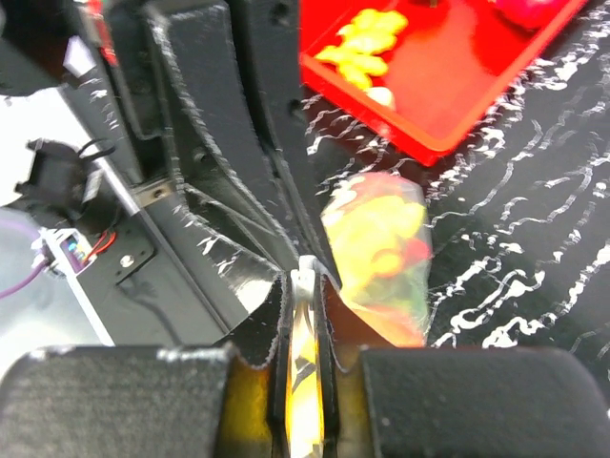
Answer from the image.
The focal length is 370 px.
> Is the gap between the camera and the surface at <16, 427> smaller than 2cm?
No.
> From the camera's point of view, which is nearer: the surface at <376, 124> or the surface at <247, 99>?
The surface at <247, 99> is closer to the camera.
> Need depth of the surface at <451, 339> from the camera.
It's roughly 41.6cm from the lens.
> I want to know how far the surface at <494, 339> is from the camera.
I'd say 40.9cm.
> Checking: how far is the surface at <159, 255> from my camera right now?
That's 49.7cm.
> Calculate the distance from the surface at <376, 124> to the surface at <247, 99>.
They're about 36.4cm apart.
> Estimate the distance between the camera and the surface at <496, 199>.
About 45.4cm from the camera.
